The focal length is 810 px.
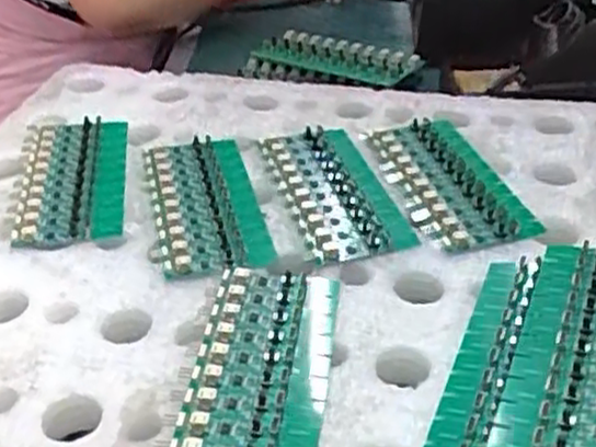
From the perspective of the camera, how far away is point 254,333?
400 millimetres

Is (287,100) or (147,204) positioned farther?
(287,100)

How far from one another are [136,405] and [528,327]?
0.600 feet

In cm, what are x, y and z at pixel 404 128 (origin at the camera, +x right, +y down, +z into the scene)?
(7.5, -6.6, 56.9)

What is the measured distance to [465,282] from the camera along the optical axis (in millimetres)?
429

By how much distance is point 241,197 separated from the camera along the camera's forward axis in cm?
49.8

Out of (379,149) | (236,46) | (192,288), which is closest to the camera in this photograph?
(192,288)

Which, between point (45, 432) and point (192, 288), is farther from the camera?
point (192, 288)

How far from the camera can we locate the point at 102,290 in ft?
1.428

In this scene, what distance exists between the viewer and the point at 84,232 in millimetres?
474

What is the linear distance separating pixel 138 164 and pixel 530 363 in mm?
295

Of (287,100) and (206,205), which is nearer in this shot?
(206,205)

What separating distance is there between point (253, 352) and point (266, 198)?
13.8cm

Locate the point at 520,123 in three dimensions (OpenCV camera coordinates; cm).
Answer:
(15.6, -7.0, 56.5)

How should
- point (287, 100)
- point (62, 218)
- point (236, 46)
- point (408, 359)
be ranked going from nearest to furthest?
point (408, 359)
point (62, 218)
point (287, 100)
point (236, 46)

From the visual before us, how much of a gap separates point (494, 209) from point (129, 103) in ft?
0.934

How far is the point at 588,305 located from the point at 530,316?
27 mm

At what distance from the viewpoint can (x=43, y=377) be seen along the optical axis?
15.17 inches

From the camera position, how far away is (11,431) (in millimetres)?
361

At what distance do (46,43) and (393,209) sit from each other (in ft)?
1.927

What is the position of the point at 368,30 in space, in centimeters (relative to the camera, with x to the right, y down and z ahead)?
(7.2, -19.8, 83.2)

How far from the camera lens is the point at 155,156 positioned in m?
0.529

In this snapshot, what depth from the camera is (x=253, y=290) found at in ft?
1.396
